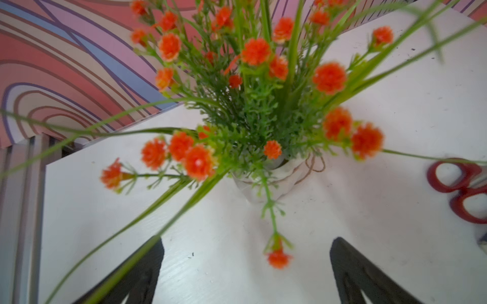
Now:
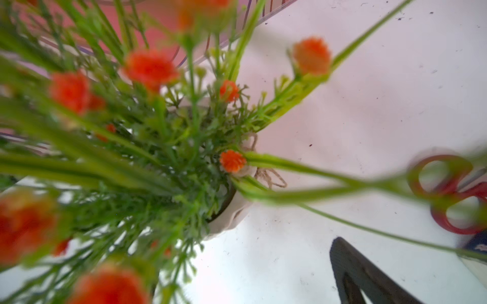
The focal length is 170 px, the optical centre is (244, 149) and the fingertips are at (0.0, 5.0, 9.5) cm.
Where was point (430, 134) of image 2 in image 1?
[442, 142]
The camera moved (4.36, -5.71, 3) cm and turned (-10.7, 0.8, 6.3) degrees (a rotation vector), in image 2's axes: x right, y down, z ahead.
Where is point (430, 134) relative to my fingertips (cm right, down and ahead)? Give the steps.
Match in image 1: (442, 142)
Lens distortion: small
With the camera's turn undone = (442, 142) rotated by (10.7, -0.8, -6.3) degrees = (440, 88)
Disparity in y = 88 - 134 = -46 px
Pixels from centre = 88 - 149 = -61 px
Depth = (focal length * move down - pixels from centre * move ahead) / disparity = (170 * (-5.71) - (-61) * 3) / (-46) = (-970.7 - (-183)) / (-46) = -787.7 / (-46) = 17.1 cm
Right of the camera = (x - centre x) * depth / focal length = (430 - 244) * 17.1 / 170 = 18.7 cm
Down from the camera = (y - centre y) * depth / focal length = (134 - 149) * 17.1 / 170 = -1.5 cm
From the fingertips = (right, down, depth) - fingertips = (18.7, -1.5, 17.1) - (0.0, 5.0, 9.5) = (18.7, -6.5, 7.6) cm
Between the fingers? no
